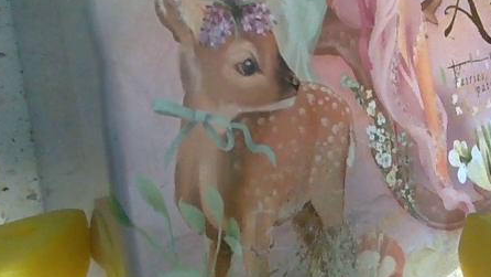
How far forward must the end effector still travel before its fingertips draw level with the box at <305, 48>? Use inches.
0.8 in
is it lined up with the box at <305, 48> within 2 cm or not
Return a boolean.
false
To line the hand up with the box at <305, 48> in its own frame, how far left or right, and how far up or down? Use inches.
right: 0.2 in / up: 1.4 in
